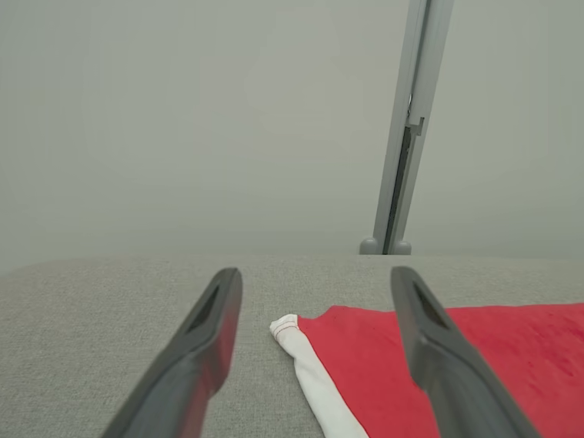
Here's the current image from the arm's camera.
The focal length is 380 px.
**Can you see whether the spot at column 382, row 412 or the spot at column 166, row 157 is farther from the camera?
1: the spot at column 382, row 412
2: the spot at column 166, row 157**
2: the spot at column 166, row 157

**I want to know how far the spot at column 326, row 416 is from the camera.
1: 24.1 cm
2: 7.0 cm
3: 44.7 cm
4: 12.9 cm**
1: 24.1 cm

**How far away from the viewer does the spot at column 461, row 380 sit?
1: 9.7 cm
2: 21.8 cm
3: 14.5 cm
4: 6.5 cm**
4: 6.5 cm

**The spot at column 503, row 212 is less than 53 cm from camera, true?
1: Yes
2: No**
2: No

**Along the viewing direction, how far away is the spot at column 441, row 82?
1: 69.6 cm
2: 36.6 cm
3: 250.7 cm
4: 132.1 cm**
1: 69.6 cm

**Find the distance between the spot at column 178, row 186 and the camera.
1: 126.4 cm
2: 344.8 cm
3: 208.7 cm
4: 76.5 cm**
4: 76.5 cm

